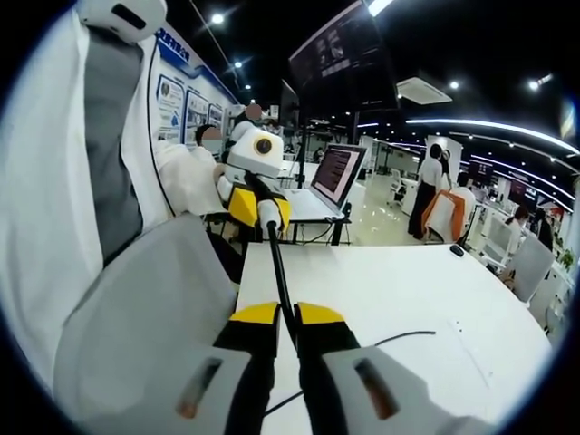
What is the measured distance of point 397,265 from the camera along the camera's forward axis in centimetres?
62.7

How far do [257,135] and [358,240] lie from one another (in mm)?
2447

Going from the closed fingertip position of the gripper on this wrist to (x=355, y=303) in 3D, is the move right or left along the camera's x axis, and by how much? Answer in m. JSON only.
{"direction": "right", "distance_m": 0.170}

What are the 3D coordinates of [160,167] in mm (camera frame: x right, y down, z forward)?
(-247, -95, 294)

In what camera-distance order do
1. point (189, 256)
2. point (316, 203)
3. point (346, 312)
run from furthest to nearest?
point (316, 203), point (346, 312), point (189, 256)

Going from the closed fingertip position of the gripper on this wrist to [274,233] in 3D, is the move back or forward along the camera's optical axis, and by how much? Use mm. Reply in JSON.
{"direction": "forward", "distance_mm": 35}

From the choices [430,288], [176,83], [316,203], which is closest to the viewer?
[430,288]

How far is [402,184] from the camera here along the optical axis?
381.1cm

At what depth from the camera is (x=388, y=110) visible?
396mm

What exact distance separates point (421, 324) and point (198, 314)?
53.4 cm

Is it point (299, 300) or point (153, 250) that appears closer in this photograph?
point (153, 250)

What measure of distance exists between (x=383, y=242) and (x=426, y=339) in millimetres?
2345

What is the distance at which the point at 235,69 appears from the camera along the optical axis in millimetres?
2814

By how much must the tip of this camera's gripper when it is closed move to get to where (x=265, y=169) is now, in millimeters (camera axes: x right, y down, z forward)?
(-39, -132, 143)

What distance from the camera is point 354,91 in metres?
0.475

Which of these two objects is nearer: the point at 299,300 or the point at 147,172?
the point at 147,172

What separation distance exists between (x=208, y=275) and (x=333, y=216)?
422 mm

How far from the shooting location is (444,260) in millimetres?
659

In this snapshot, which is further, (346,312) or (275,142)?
(346,312)

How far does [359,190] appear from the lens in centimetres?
208.1

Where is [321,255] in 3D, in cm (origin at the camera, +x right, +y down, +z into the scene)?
(11.1, 13.6, 66.8)

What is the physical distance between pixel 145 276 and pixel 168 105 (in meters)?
2.273

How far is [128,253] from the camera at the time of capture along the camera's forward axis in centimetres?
18.9

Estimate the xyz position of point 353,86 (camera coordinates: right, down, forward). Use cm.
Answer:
(19.7, -40.5, 46.5)

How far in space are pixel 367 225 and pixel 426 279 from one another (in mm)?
2573

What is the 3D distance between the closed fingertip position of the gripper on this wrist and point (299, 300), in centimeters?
36.2

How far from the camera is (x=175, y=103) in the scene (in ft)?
5.601
